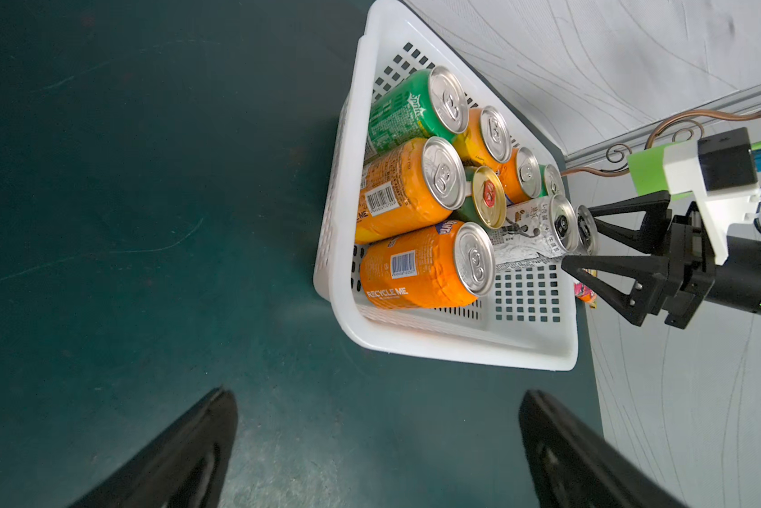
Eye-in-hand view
What horizontal-and-vertical displacement aligns the gripper with the green can seen at (424, 108)? -> Right by 3.6 cm / up by 6.5 cm
Is the orange can seen at (430, 268) leftward or rightward of the gripper? -> Right
The white perforated basket seen at (517, 328) sideways from the fingers: how far? -> Right by 17.9 cm
Determine if the end effector, advanced 30 cm along its pointing direction, would still be short of the white perforated basket seen at (517, 328). True or false? -> False
How far does the arm still need to advance before the fingertips are even with the green can seen at (424, 108)? -> 19.1 cm
